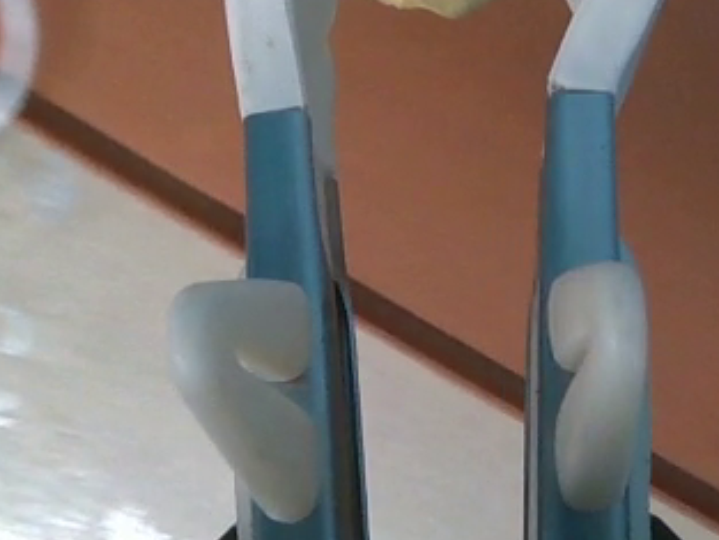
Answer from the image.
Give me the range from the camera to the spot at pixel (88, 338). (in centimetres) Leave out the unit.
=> 27.2
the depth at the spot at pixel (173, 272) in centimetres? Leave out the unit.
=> 27.0
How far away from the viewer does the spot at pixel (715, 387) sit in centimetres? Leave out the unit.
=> 25.6
